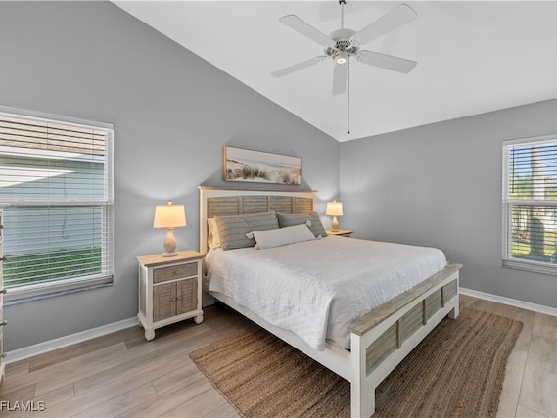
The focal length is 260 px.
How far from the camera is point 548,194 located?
2916 millimetres

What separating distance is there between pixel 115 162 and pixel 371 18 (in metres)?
2.74

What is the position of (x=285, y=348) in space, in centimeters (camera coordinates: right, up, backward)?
(7, -123, -232)

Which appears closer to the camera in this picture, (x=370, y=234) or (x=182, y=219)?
(x=182, y=219)

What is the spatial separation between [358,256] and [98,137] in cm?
275

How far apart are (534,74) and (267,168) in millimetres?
3150

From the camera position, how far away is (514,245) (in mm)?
3158

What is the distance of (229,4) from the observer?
2.45m

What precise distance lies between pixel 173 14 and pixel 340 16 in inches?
65.8

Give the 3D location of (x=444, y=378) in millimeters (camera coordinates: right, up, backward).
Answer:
(1221, -1239, -1870)

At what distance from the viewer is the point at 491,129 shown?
324 cm

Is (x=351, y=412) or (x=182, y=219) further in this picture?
(x=182, y=219)

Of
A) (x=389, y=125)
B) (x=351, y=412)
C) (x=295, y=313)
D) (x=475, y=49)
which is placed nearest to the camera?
(x=351, y=412)

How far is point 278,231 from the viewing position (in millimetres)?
3152

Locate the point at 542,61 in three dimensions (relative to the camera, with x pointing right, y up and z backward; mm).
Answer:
(2464, 1376, -2336)

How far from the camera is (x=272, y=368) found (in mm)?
2057

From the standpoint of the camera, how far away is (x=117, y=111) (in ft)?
8.84

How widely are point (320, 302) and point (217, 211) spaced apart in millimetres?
2045

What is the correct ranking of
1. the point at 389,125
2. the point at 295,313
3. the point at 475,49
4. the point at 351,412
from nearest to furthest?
the point at 351,412, the point at 295,313, the point at 475,49, the point at 389,125

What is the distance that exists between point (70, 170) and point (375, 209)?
4156mm

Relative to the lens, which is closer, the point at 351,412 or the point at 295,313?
the point at 351,412

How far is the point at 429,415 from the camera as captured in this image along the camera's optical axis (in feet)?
5.12

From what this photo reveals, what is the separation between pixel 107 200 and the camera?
268 cm
